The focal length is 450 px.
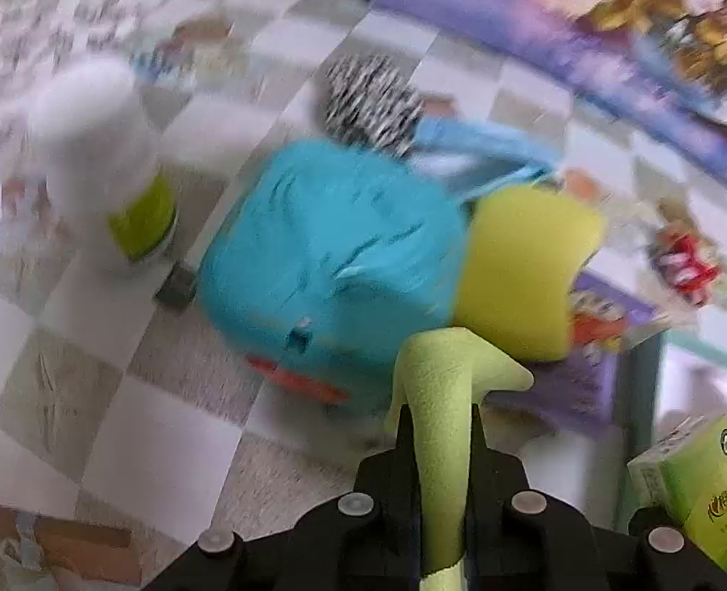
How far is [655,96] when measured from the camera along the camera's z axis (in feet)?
1.058

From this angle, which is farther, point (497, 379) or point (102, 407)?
point (102, 407)

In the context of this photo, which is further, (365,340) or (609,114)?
(609,114)

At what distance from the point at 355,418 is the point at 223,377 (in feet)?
0.216

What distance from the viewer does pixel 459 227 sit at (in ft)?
0.509

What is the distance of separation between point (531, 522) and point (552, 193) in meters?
0.202

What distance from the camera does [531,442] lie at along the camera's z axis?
20.9cm

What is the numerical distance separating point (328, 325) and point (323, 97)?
0.220m

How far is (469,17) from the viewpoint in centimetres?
33.8

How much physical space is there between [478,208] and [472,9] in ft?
0.767

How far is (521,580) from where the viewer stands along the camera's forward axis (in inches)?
2.37

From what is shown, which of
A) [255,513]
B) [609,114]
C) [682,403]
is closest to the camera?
[255,513]

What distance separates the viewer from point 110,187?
0.522 ft

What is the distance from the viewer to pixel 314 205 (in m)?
0.144

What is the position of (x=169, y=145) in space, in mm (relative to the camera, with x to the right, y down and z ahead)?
(-126, -94, 256)

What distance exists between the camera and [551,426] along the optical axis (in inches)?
8.40

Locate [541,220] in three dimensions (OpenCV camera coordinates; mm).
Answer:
(93, -40, 218)
